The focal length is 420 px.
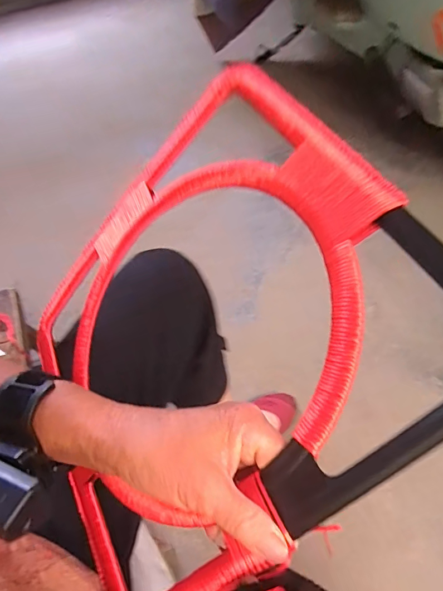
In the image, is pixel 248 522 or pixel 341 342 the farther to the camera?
pixel 341 342

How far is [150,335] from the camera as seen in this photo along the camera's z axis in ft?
1.78

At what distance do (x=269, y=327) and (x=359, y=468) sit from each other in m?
0.84

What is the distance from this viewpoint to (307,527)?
0.22 meters

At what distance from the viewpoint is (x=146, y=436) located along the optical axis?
23.0 cm

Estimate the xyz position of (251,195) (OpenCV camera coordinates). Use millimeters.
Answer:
(88, -274, 1302)

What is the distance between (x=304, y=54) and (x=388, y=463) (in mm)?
1916

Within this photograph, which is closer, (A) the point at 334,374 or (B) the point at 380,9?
(A) the point at 334,374

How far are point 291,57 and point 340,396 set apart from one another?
1894 millimetres

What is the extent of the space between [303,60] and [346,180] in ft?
5.86

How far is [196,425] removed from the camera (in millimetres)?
241

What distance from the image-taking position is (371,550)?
72.5 cm

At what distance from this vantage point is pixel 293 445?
239mm

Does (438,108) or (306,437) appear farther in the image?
(438,108)

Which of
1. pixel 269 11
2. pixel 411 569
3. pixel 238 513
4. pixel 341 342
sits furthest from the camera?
pixel 269 11

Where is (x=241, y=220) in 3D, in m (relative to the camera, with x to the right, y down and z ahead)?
(0.059, -0.202, 1.294)

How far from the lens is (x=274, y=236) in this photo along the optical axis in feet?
4.13

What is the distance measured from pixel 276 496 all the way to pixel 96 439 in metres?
0.11

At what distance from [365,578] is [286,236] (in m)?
0.87

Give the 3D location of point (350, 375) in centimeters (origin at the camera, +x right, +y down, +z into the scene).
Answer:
(7.3, 4.7, 23.3)

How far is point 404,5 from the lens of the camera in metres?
1.15

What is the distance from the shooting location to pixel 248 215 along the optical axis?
1295 mm

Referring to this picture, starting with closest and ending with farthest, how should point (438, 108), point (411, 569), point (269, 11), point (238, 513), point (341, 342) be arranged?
point (238, 513) → point (341, 342) → point (411, 569) → point (438, 108) → point (269, 11)
